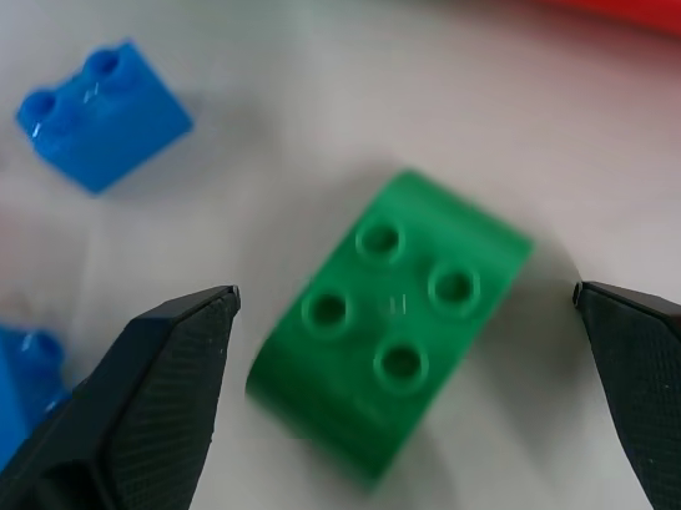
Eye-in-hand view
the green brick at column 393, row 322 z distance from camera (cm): 9.2
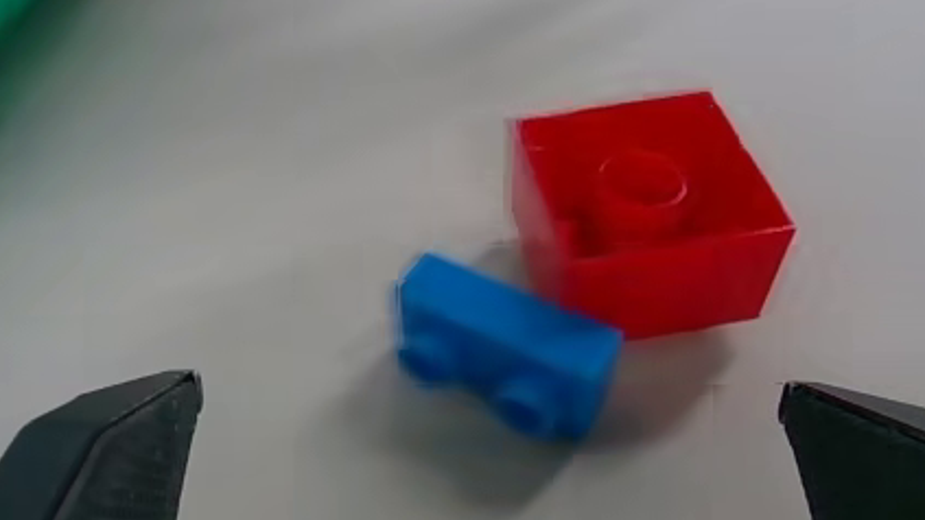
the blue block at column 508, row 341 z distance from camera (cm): 11.9
